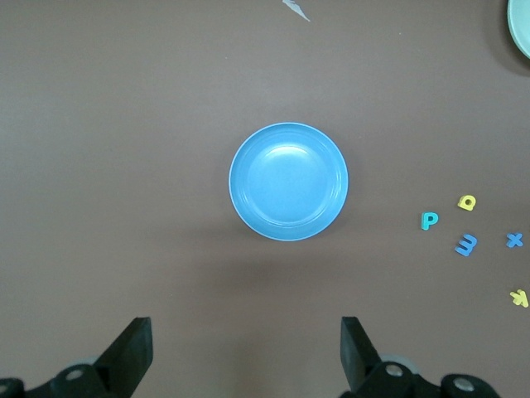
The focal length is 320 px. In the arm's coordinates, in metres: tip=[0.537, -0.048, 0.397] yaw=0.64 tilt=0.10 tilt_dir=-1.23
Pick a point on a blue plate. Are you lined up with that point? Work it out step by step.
Blue plate: at (287, 180)
Going straight down, the gripper lands at: (268, 196)
Gap right in the picture ≈ 0.033 m
Gap up in the picture ≈ 0.028 m
Picture right, in the arm's axes = (cos(yaw), sin(yaw)) = (cos(0.64), sin(0.64)) = (0.802, 0.597)
Picture up, in the arm's axes = (-sin(yaw), cos(yaw)) = (-0.597, 0.802)
Move = gap right × picture right + gap up × picture up = 0.033 × (0.802, 0.597) + 0.028 × (-0.597, 0.802) = (0.010, 0.042) m
Goal = tip + move = (0.537, -0.048) + (0.010, 0.042) = (0.547, -0.006) m
Distance to move = √(0.010² + 0.042²) = 0.043 m
Lined up (within 0.02 m)? 0.043 ≥ 0.02, so no
